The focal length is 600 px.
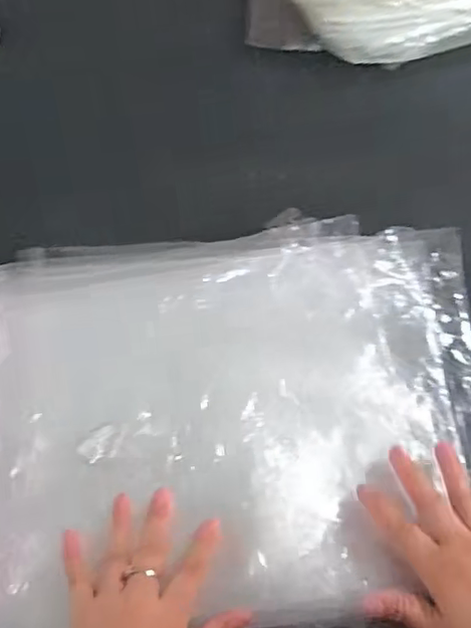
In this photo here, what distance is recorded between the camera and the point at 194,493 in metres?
0.436

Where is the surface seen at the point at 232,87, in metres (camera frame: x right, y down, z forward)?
(-0.004, -0.250, 0.727)

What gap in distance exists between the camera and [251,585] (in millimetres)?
401

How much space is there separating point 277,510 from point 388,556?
8.5 cm

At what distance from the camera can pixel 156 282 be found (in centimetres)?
54.3

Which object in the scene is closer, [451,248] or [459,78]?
[451,248]

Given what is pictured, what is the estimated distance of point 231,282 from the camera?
0.539 meters

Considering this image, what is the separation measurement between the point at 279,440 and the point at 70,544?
0.574 feet

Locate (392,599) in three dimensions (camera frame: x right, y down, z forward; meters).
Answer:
(0.104, 0.189, 0.374)

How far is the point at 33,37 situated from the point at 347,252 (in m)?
0.469

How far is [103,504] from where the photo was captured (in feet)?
1.412

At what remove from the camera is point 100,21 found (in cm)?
74.8

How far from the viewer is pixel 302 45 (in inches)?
28.54

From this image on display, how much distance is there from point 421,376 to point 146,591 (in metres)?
0.272

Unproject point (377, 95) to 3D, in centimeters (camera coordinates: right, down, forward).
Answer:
(15.9, -23.8, 71.8)

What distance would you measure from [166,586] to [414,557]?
0.169 meters

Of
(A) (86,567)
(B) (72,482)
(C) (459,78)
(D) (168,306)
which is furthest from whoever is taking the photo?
(C) (459,78)

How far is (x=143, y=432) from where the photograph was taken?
472mm

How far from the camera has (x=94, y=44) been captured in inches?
29.10

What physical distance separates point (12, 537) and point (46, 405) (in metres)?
0.108

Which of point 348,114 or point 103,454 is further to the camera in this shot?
point 348,114

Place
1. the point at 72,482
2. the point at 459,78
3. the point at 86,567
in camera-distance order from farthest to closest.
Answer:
the point at 459,78
the point at 72,482
the point at 86,567

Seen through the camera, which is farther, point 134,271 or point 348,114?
point 348,114
